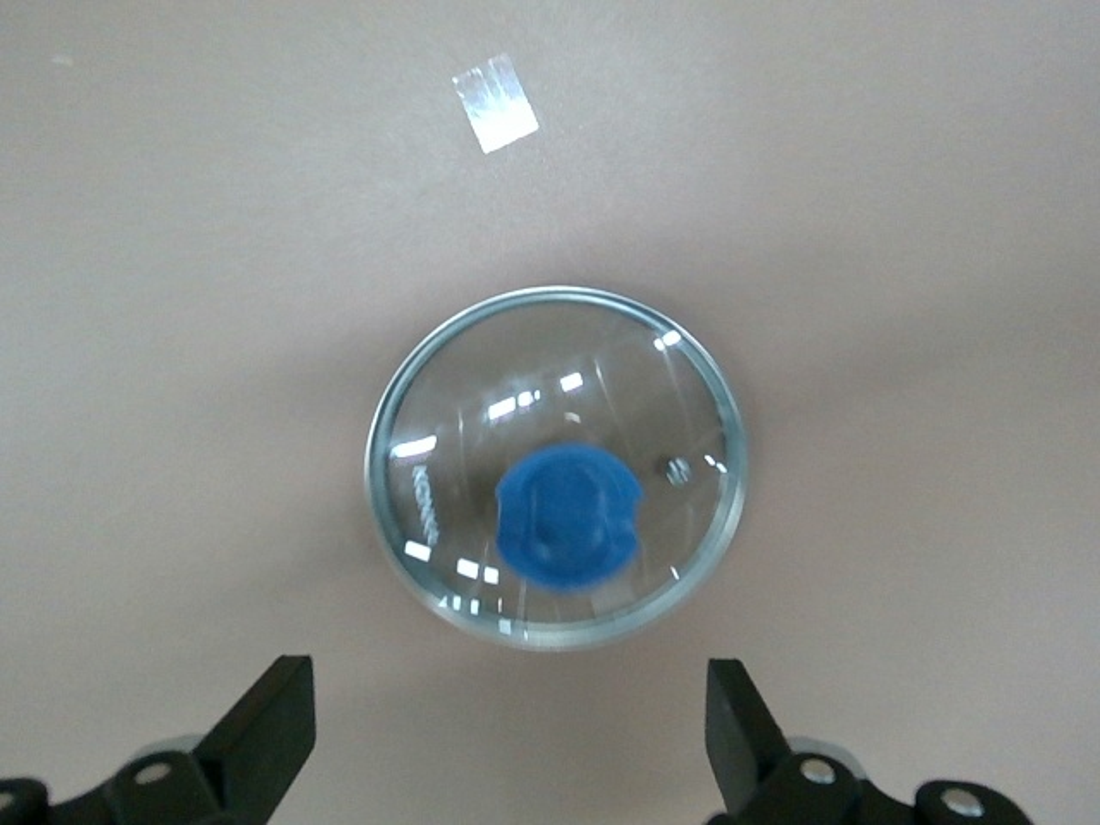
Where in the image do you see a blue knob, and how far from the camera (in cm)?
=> (x=568, y=518), 25 cm
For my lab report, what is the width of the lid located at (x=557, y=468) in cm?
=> 17 cm.
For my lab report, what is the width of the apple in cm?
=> Not visible.
